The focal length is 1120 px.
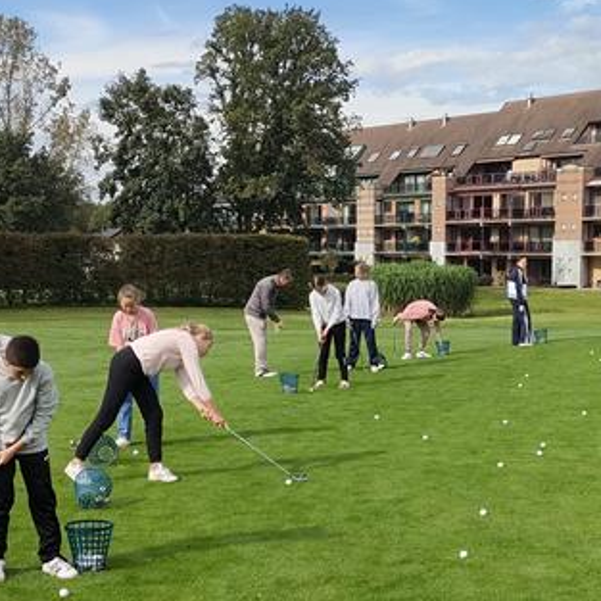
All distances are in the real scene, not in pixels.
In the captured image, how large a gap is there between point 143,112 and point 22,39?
27.7ft

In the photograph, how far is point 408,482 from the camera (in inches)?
490

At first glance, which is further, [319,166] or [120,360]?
[319,166]

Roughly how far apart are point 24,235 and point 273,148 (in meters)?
27.8

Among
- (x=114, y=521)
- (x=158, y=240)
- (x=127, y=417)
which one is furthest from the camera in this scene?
(x=158, y=240)

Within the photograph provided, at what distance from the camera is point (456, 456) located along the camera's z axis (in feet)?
46.0

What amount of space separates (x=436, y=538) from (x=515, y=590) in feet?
5.50

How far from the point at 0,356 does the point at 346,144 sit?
2750 inches

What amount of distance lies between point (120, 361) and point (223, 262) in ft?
141

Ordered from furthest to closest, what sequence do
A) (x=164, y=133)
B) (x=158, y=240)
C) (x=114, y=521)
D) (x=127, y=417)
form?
(x=164, y=133) > (x=158, y=240) > (x=127, y=417) > (x=114, y=521)

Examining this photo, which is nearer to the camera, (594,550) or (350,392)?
(594,550)

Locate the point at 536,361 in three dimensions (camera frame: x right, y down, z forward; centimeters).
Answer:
(516, 134, 2434)

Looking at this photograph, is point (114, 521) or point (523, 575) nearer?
point (523, 575)

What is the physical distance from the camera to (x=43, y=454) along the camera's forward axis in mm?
9078

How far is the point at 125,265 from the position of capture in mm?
53732

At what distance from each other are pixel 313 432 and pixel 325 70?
2505 inches

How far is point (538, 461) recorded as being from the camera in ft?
44.3

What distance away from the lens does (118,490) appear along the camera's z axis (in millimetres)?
12236

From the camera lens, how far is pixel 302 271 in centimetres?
5671

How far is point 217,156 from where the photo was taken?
74221mm

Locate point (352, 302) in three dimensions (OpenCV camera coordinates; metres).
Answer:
(1.01, 0.05, 21.87)

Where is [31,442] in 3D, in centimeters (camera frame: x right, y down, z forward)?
(-215, 114, 891)

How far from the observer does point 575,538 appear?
9.82 meters
